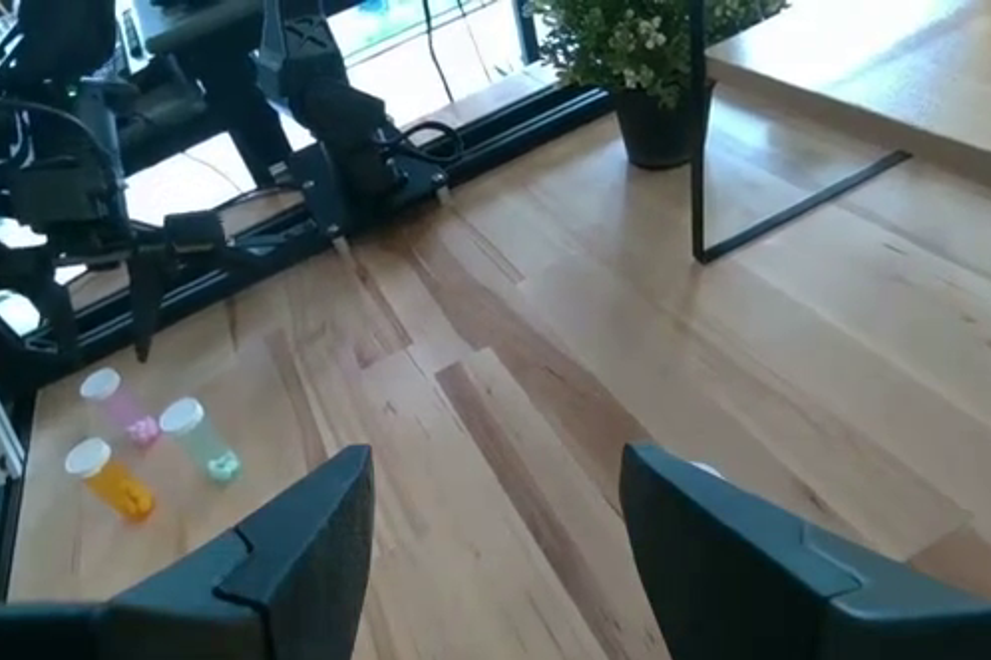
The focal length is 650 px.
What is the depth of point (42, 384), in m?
0.58
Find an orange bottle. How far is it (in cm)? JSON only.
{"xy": [96, 468], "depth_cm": 39.8}
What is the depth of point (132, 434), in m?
0.50
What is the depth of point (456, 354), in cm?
46.5
